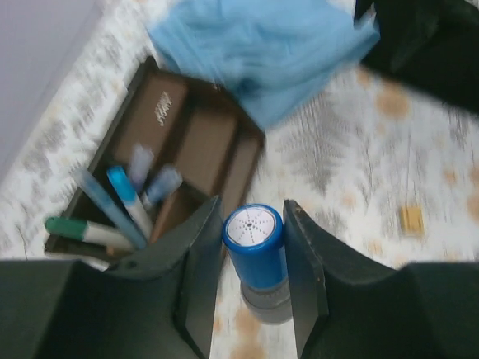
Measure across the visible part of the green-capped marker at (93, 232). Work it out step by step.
Actual size ≈ 6.6 cm
Opposite edges: (44, 222), (127, 240)
Size in the image = √((127 - 44)² + (240 - 222)²) = 85 px
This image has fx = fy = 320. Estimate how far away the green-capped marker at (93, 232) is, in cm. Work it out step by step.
Depth = focal length · actual size / size in the image = 320 · 6.6 / 85 = 24.8 cm
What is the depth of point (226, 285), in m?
0.372
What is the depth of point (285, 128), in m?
0.440
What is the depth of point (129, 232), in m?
0.281
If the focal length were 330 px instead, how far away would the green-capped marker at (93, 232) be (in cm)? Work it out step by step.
Depth = focal length · actual size / size in the image = 330 · 6.6 / 85 = 25.6 cm
